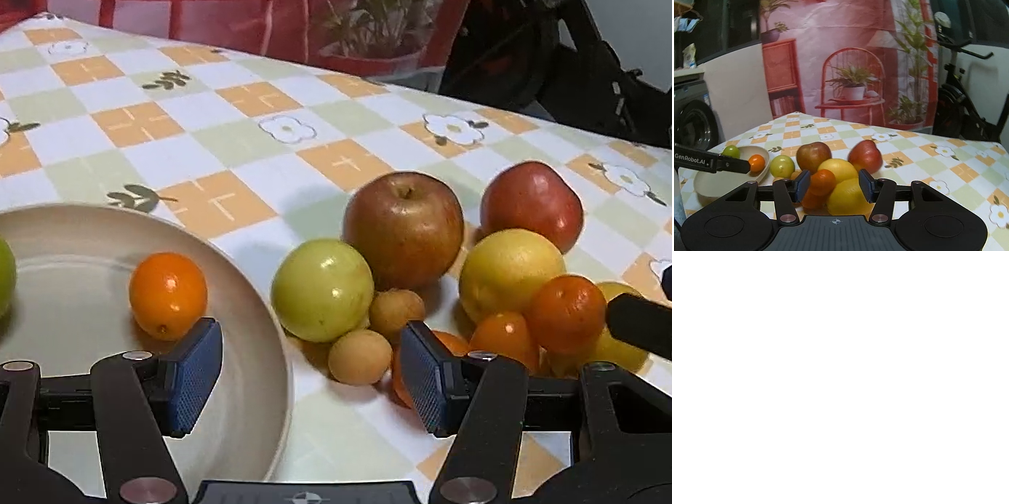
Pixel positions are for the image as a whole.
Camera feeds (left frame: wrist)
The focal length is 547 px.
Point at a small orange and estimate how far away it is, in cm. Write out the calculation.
Position in the image: (168, 295)
Endpoints: (128, 297), (207, 297)
Span in pixels = 207 − 128 = 79 px
Real span ≈ 3.4 cm
Distance from the camera = focal length × real span / span in pixels = 547 × 3.4 / 79 = 23.5 cm
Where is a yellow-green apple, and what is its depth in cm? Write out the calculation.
Position in the image: (323, 290)
Endpoints: (279, 318), (368, 267)
Span in pixels = √((368 − 279)² + (318 − 267)²) = 103 px
Real span ≈ 4.7 cm
Distance from the camera = focal length × real span / span in pixels = 547 × 4.7 / 103 = 25.0 cm
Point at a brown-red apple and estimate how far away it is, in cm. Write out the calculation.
Position in the image: (404, 218)
Endpoints: (375, 179), (440, 278)
Span in pixels = √((440 − 375)² + (278 − 179)²) = 118 px
Real span ≈ 6.1 cm
Distance from the camera = focal length × real span / span in pixels = 547 × 6.1 / 118 = 28.3 cm
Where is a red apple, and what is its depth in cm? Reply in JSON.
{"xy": [532, 206], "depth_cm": 29.9}
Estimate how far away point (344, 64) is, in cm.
119.7
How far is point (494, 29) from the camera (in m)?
1.354
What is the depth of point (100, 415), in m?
0.079
